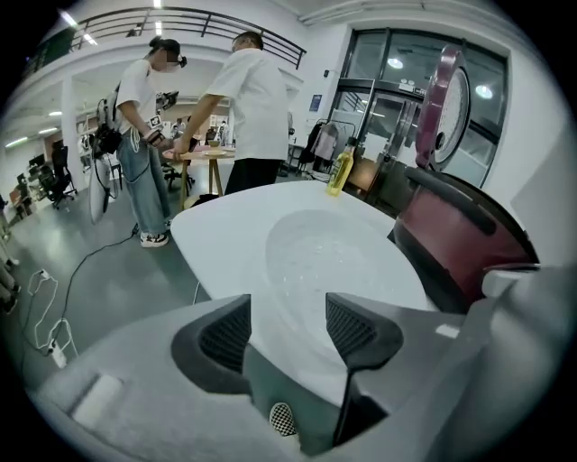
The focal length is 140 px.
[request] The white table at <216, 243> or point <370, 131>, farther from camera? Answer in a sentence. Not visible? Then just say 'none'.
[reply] It would be point <370, 131>.
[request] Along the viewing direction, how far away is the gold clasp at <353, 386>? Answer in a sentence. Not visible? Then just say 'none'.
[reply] none
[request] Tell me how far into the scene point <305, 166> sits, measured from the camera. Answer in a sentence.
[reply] It's 347 centimetres away.
